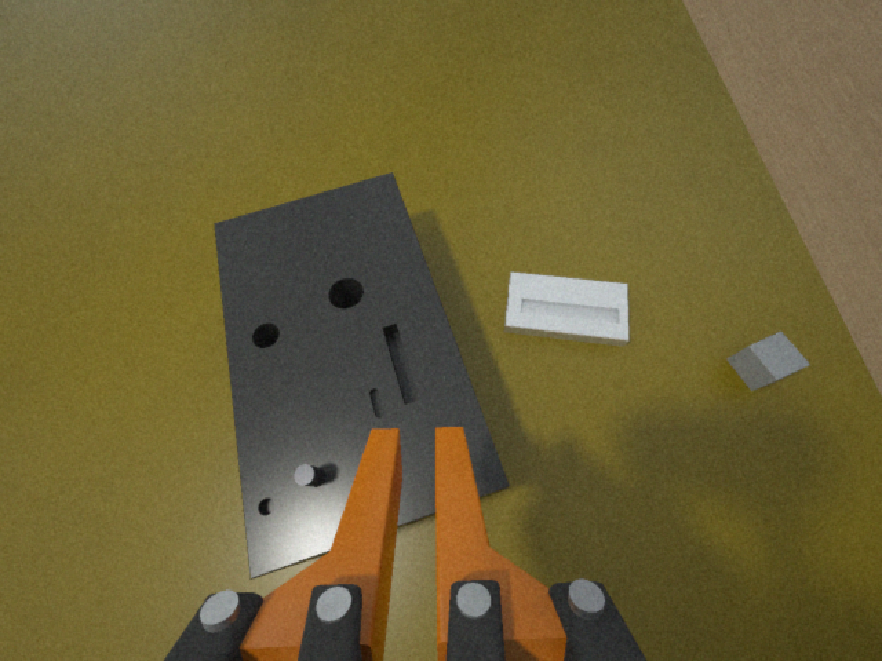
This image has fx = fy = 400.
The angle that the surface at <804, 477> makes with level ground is 0 degrees.
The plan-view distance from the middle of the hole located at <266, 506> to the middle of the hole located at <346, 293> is 3.9 inches.
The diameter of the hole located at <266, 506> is 0.3 inches.
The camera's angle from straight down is 24 degrees.
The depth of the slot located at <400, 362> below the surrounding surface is 0.4 inches.
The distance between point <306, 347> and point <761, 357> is 9.1 inches.
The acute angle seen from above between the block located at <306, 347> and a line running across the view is 72 degrees.
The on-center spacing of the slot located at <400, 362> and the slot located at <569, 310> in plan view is 4.1 inches.
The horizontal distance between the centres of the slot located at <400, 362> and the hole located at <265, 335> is 2.7 inches.
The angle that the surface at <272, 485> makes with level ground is 0 degrees.
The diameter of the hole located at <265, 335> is 0.5 inches.
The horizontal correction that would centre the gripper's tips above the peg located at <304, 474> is 1.9 inches.
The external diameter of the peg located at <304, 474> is 0.3 inches.
